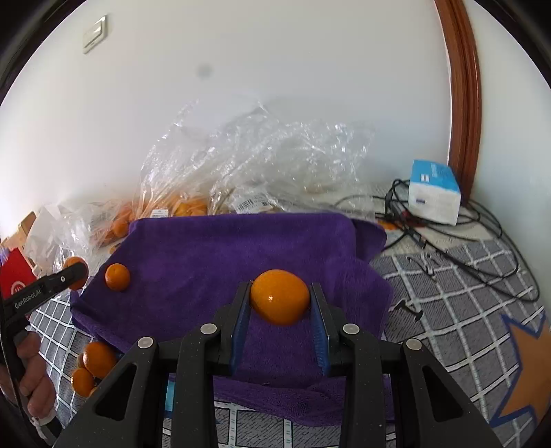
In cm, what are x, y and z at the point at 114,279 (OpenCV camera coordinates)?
(-22.3, 6.0, 21.8)

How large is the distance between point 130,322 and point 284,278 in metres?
0.213

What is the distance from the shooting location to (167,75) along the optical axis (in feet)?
0.927

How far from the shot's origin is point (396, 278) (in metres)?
0.197

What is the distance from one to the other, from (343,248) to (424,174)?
8.45 inches

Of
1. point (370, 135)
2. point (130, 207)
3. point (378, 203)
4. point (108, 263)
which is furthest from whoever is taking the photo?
point (130, 207)

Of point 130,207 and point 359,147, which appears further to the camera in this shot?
point 130,207

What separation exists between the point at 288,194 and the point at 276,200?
23 mm

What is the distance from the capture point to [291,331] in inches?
6.89

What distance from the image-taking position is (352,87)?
0.999ft

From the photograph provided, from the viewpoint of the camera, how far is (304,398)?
0.102 metres

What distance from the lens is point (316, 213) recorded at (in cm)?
25.8

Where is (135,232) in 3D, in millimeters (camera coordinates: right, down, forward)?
(-239, -4, 294)

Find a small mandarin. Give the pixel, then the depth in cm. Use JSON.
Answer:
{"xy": [117, 276], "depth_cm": 22.2}

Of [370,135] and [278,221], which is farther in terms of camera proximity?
[370,135]

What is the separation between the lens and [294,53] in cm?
27.2

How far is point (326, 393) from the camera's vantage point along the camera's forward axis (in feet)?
0.332

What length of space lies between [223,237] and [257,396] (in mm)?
218
